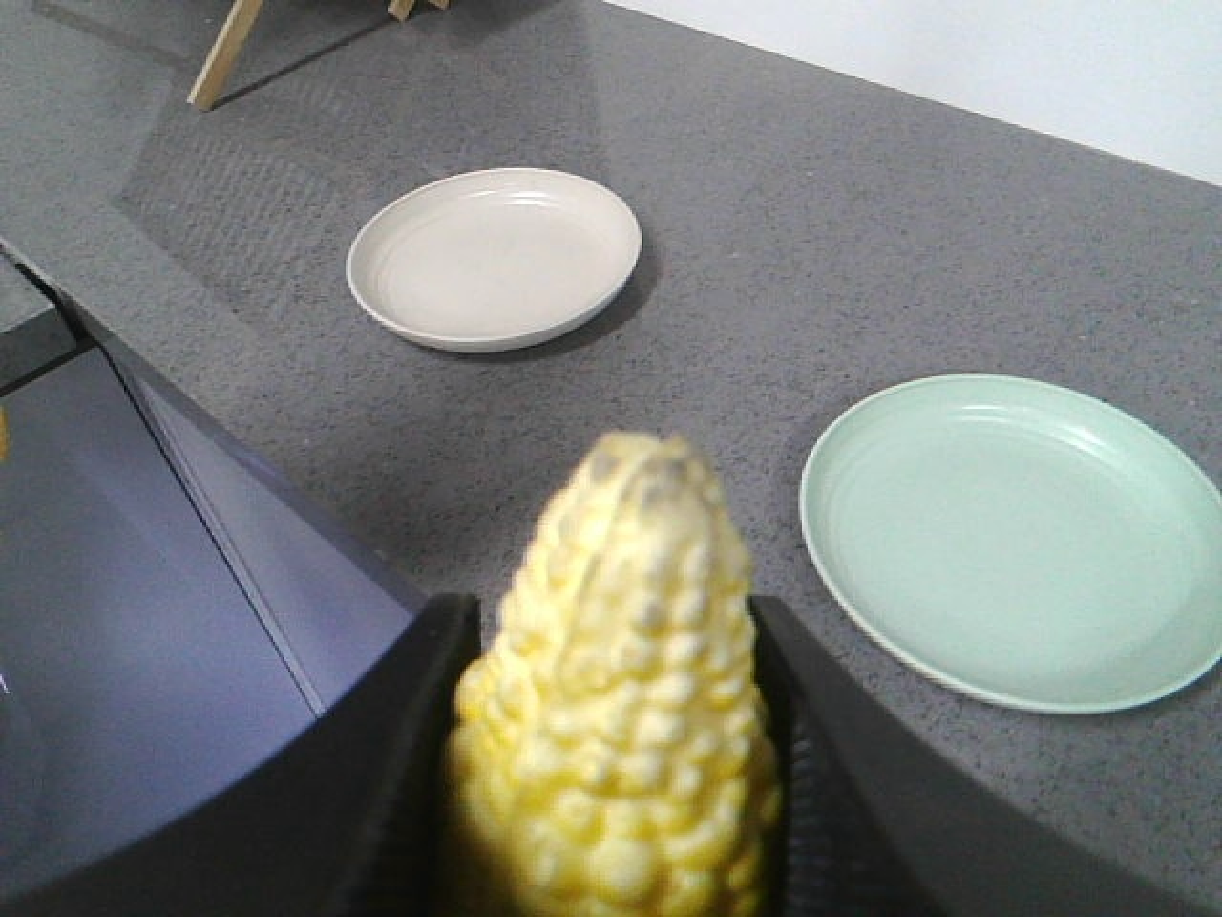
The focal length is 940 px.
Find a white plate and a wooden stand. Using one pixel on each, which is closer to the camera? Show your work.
White plate: pixel (493, 258), depth ≈ 65.8 cm
Wooden stand: pixel (214, 81), depth ≈ 84.6 cm
Depths: 65.8 < 84.6
Closer: white plate
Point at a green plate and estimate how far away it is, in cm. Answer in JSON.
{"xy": [1003, 526], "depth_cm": 46.8}
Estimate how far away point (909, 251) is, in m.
0.639
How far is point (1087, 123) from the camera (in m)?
0.706
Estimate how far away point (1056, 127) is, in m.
0.722
